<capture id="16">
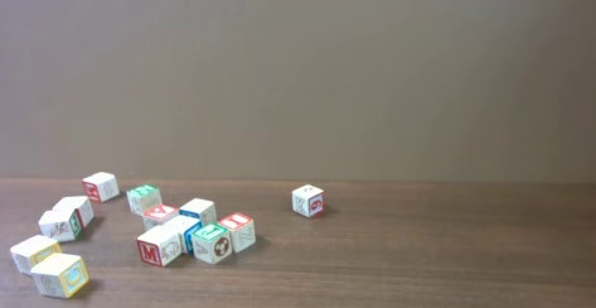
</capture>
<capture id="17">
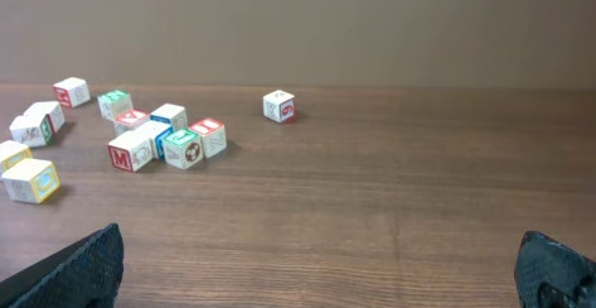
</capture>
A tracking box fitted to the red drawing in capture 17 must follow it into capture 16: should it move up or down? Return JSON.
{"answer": "down"}
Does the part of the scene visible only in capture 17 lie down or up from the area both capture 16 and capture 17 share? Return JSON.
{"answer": "down"}
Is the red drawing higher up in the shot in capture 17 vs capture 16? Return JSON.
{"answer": "yes"}
